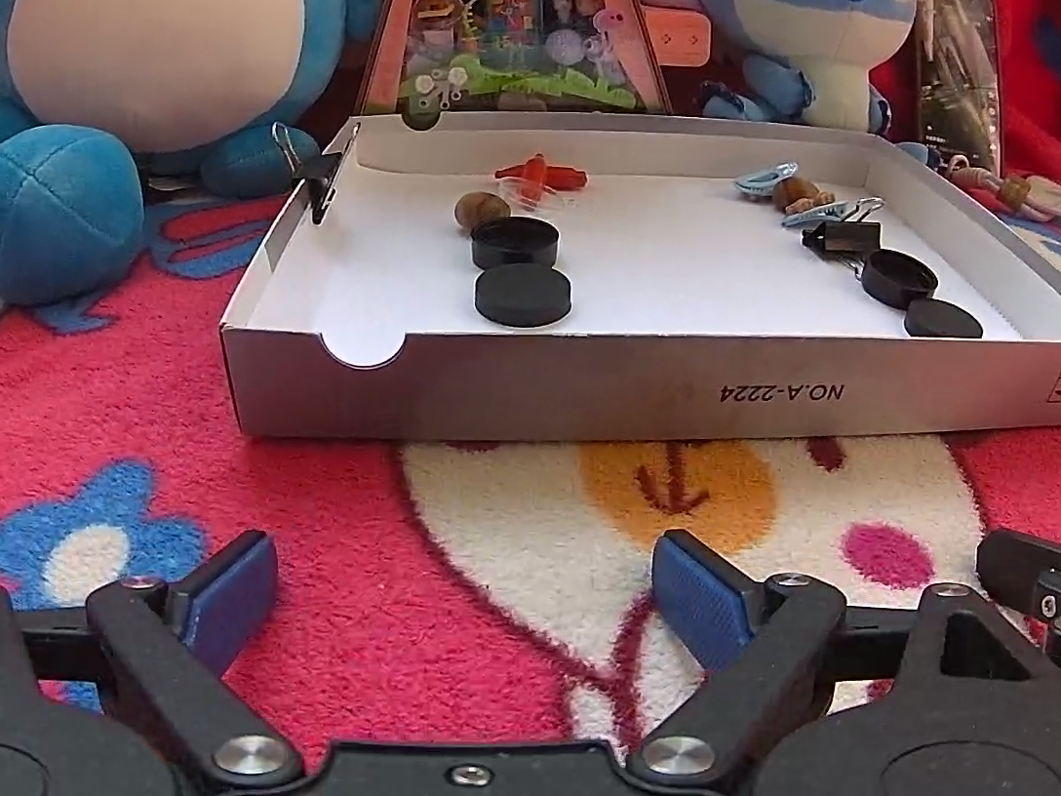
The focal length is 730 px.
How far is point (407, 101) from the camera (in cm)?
37.4
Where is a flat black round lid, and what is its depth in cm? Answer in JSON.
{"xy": [523, 297], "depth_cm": 24.4}
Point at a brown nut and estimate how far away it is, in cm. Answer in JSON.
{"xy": [483, 209], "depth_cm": 28.6}
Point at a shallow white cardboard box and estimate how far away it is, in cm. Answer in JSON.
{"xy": [669, 387], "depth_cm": 18.2}
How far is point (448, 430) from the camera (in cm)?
19.2
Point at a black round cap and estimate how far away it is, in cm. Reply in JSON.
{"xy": [517, 241], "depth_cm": 26.7}
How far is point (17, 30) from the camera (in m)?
0.27
